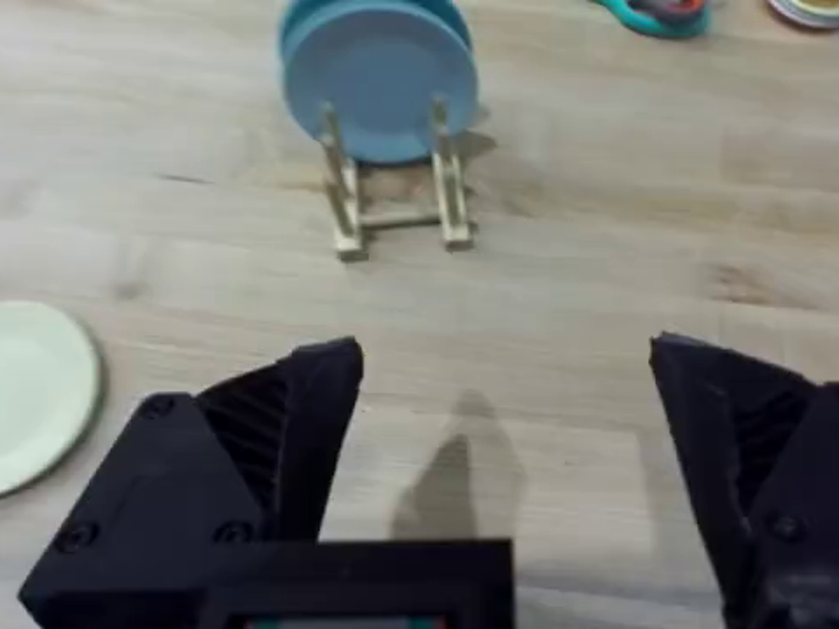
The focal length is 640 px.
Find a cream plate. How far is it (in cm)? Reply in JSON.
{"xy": [6, 400], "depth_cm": 36.4}
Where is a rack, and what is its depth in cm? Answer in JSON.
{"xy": [394, 198], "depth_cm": 42.6}
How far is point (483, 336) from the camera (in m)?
0.392
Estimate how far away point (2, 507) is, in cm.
34.5
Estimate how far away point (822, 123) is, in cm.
46.8
